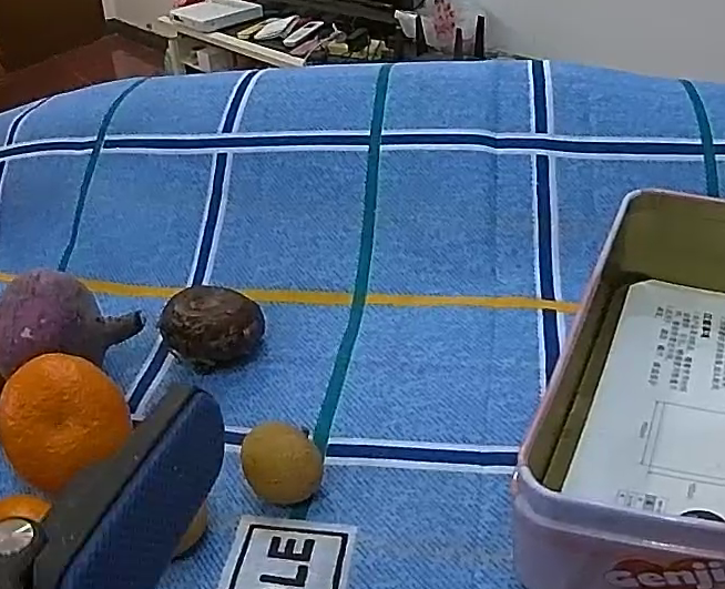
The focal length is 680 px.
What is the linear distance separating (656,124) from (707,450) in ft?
0.530

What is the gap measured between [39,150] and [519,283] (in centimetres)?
27.9

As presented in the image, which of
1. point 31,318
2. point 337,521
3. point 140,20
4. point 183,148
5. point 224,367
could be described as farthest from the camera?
point 140,20

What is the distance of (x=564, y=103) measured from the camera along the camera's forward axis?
0.988ft

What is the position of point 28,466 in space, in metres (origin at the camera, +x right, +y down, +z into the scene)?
(-0.111, 0.058, 0.200)

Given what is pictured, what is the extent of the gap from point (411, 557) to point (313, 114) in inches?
8.64

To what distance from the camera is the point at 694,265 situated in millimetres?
251

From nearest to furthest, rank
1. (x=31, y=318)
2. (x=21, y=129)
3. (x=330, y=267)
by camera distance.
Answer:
(x=31, y=318), (x=330, y=267), (x=21, y=129)

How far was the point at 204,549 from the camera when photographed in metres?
0.197

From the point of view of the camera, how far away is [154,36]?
357.3 centimetres

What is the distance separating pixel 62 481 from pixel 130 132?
0.209 meters

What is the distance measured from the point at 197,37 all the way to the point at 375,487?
216.1 centimetres

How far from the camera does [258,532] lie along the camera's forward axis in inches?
7.90

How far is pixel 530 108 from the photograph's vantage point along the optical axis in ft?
1.000

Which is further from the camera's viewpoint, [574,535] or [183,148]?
[183,148]

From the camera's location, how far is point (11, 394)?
0.205 metres

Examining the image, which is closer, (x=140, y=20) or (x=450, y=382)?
(x=450, y=382)

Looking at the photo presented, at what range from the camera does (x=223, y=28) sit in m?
2.064

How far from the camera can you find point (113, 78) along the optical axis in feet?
11.039

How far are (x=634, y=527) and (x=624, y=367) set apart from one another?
10.5 centimetres

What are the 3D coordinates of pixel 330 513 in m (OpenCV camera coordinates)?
(-0.012, 0.068, 0.204)

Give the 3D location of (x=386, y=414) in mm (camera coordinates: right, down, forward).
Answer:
(7, 42, 236)

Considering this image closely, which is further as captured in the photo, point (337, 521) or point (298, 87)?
point (298, 87)
